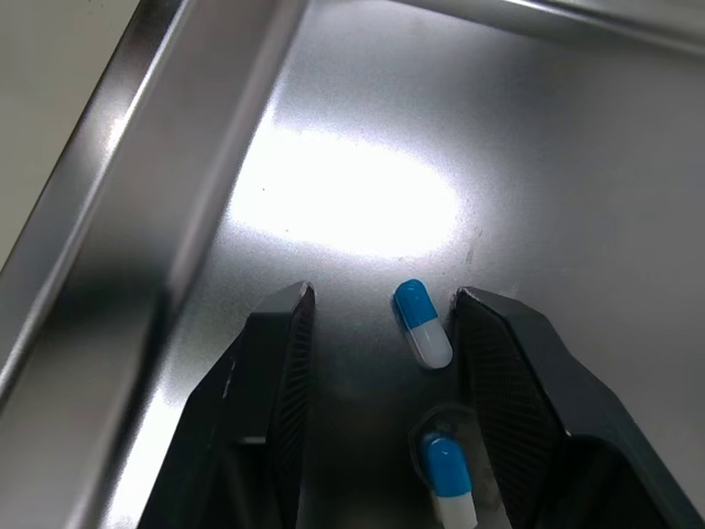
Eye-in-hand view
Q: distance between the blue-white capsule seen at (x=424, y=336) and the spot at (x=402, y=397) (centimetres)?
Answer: 1.5 cm
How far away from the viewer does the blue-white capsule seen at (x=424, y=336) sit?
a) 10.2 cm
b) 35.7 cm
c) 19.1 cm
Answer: a
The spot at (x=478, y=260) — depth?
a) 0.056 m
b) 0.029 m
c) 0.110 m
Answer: c
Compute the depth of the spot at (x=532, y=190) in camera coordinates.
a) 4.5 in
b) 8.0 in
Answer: a
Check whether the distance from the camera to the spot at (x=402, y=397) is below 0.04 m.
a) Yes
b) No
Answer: b
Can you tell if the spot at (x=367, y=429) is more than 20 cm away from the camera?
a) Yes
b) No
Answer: b
